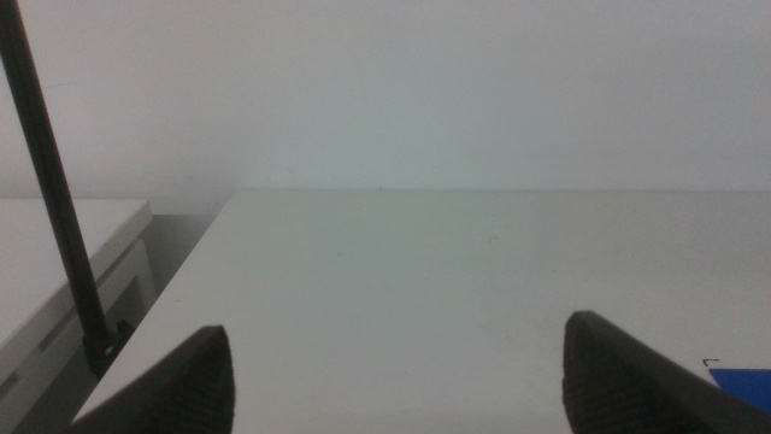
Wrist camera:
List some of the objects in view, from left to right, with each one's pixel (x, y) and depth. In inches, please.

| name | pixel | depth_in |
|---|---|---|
| black metal pole | [15, 50] | 14.5 |
| white table | [40, 329] | 16.9 |
| white table | [341, 312] | 16.4 |

